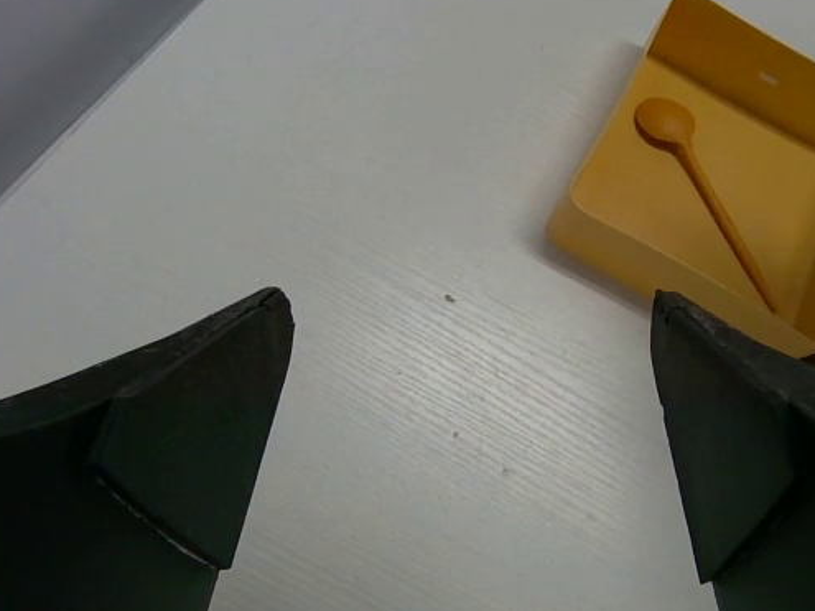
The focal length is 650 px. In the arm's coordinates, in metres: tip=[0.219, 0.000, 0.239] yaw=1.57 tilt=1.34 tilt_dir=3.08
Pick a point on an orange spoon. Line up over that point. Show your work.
Orange spoon: at (662, 119)
Where the gripper would land: (386, 440)
Error right in the image ≈ 0.183 m
Error up in the image ≈ 0.229 m
Image right, in the arm's axes = (cos(yaw), sin(yaw)) = (cos(1.57), sin(1.57)) = (0.001, 1.000)
Image up, in the arm's axes = (-sin(yaw), cos(yaw)) = (-1.000, 0.001)
Move = error right × image right + error up × image up = 0.183 × (0.001, 1.000) + 0.229 × (-1.000, 0.001) = (-0.229, 0.183) m
New position = tip + move = (0.219, 0.000) + (-0.229, 0.183) = (-0.010, 0.183) m
Distance to move = √((-0.229)² + 0.183²) = 0.293 m
Lined up already (within 0.02 m)? 0.293 ≥ 0.02, so no
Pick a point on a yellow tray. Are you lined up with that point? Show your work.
Yellow tray: at (791, 135)
Where the gripper would land: (386, 440)
Error right in the image ≈ 0.294 m
Error up in the image ≈ 0.234 m
Image right, in the arm's axes = (cos(yaw), sin(yaw)) = (cos(1.57), sin(1.57)) = (0.001, 1.000)
Image up, in the arm's axes = (-sin(yaw), cos(yaw)) = (-1.000, 0.001)
Move = error right × image right + error up × image up = 0.294 × (0.001, 1.000) + 0.234 × (-1.000, 0.001) = (-0.234, 0.294) m
New position = tip + move = (0.219, 0.000) + (-0.234, 0.294) = (-0.015, 0.294) m
Distance to move = √((-0.234)² + 0.294²) = 0.376 m
Lined up (within 0.02 m)? 0.376 ≥ 0.02, so no
